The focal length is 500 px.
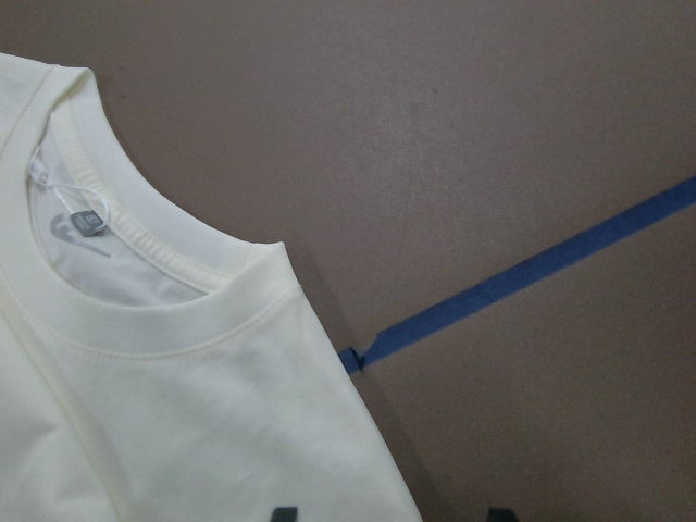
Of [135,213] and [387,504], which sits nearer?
[387,504]

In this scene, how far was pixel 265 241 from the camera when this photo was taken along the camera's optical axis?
22.8 centimetres

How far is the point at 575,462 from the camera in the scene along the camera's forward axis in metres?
0.17

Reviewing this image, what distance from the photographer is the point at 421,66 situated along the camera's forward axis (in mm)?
252

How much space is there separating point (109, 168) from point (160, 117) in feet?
0.12

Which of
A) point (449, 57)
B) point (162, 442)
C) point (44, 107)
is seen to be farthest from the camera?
point (44, 107)

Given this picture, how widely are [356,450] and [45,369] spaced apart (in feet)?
0.46

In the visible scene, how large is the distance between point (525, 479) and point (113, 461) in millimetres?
156

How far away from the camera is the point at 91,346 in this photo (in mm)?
220

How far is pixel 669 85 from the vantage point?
0.23 m

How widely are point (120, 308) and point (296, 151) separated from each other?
0.11 meters

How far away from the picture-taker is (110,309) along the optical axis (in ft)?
0.74

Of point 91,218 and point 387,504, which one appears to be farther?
point 91,218

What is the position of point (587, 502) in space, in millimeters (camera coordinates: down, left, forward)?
(83, -81, 170)

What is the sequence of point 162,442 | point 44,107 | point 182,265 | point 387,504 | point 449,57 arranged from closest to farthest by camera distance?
point 387,504, point 162,442, point 182,265, point 449,57, point 44,107

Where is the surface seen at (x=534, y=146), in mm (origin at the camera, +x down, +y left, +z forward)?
(-51, -83, 225)

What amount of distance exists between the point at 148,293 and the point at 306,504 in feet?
0.37

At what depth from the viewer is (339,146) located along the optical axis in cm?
24.1

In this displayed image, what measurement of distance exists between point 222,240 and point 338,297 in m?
0.06

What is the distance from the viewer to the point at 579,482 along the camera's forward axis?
0.17m

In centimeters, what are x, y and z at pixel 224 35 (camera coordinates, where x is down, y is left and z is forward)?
(-12.5, 7.0, 28.1)

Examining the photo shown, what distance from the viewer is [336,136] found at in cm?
24.4
